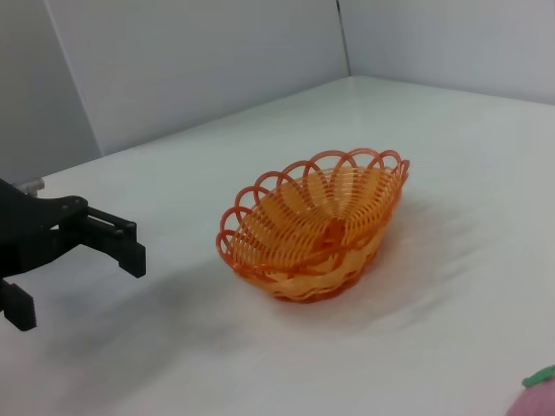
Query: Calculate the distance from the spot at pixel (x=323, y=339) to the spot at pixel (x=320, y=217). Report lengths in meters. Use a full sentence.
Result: The spot at pixel (x=323, y=339) and the spot at pixel (x=320, y=217) are 0.117 meters apart.
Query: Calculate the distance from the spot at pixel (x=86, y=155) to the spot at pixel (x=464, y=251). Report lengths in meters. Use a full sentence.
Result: The spot at pixel (x=86, y=155) and the spot at pixel (x=464, y=251) are 0.634 meters apart.
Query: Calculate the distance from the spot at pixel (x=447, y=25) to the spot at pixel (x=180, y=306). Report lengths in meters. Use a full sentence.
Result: The spot at pixel (x=447, y=25) and the spot at pixel (x=180, y=306) are 0.480 meters apart.
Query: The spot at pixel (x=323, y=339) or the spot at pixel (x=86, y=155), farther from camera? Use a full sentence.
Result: In terms of distance to the camera, between the spot at pixel (x=323, y=339) and the spot at pixel (x=86, y=155) the larger belongs to the spot at pixel (x=86, y=155).
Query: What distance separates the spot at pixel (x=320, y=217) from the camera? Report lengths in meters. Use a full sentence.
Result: The spot at pixel (x=320, y=217) is at a depth of 0.438 meters.
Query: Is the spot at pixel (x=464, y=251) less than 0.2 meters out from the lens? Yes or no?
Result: No
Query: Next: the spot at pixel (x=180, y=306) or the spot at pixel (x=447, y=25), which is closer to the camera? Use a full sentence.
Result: For the spot at pixel (x=180, y=306) versus the spot at pixel (x=447, y=25), closer to the camera is the spot at pixel (x=180, y=306).
